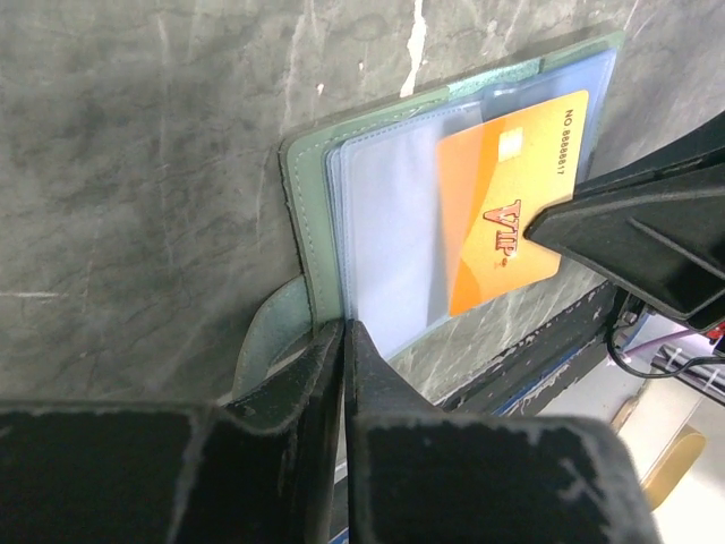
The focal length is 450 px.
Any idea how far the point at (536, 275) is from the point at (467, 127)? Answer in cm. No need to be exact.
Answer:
9 centimeters.
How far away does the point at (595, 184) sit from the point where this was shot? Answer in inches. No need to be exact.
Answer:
7 inches.
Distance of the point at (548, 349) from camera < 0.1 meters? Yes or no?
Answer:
No.
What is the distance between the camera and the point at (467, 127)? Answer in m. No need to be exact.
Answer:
0.14 meters.
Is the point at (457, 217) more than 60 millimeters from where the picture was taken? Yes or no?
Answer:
Yes.
